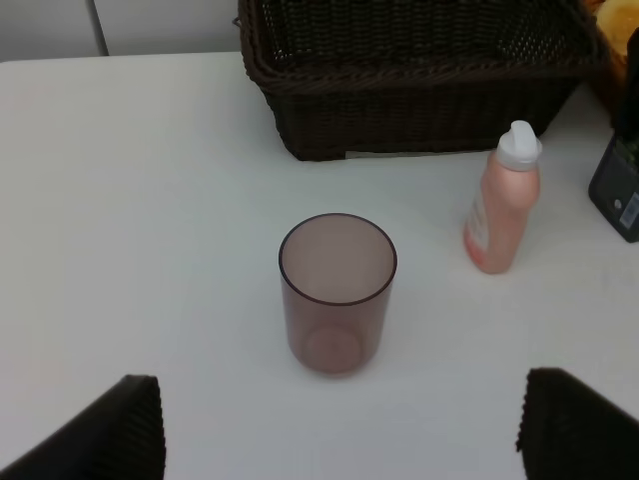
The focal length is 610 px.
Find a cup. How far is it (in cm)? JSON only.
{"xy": [336, 290], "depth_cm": 41.3}
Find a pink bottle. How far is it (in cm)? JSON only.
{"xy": [501, 205], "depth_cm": 42.5}
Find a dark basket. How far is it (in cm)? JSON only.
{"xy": [419, 95], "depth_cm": 49.1}
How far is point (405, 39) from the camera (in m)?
0.644
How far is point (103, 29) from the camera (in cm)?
65.3
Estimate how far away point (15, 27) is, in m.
0.637
